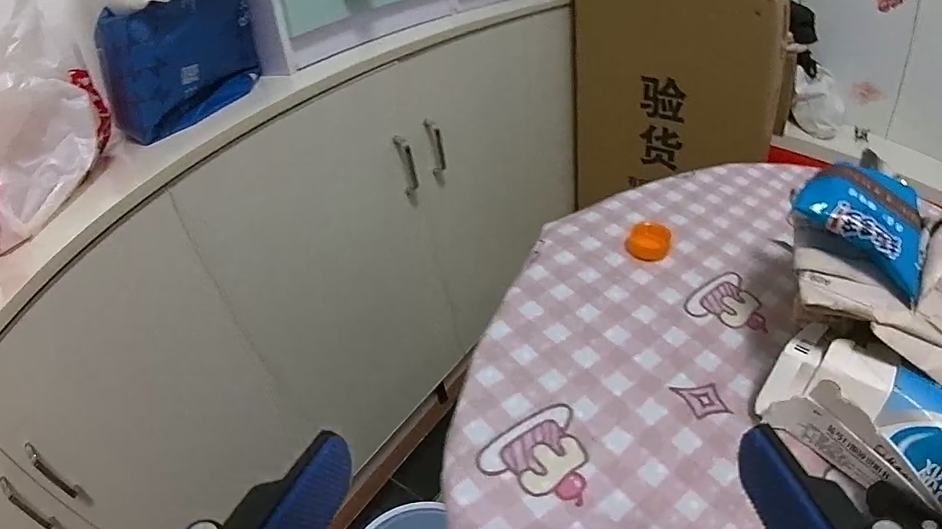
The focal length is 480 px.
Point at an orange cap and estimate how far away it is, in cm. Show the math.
Location: (648, 240)
Opposite edges: (624, 241), (671, 241)
Apparent span = 671 - 624 = 47 px
Real span ≈ 3.3 cm
Distance = focal length · real span / apparent span = 480 · 3.3 / 47 = 33.7 cm
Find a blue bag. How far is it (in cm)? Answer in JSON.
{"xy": [179, 64], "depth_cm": 44.2}
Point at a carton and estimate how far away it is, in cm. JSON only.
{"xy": [869, 423], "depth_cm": 17.7}
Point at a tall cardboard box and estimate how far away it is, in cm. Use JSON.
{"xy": [673, 79], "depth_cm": 89.9}
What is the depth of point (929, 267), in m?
0.196
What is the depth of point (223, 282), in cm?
50.6
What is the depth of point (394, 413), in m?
0.930
